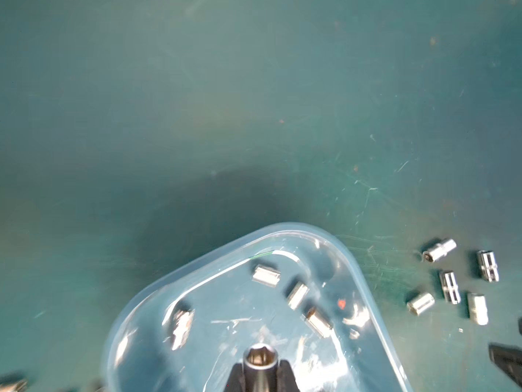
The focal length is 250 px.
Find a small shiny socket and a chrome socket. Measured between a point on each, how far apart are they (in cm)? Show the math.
Small shiny socket: pixel (449, 284), depth ≈ 22.7 cm
Chrome socket: pixel (441, 249), depth ≈ 22.4 cm
Difference across the image ≈ 3.2 cm
Depth difference = 22.7 − 22.4 = 0.3 cm
Total distance = √(difference across the image² + depth difference²) = √(3.2² + 0.3²) = 3.2 cm
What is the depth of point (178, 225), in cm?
21.0
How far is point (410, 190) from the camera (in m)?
0.23
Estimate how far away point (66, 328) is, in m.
0.20
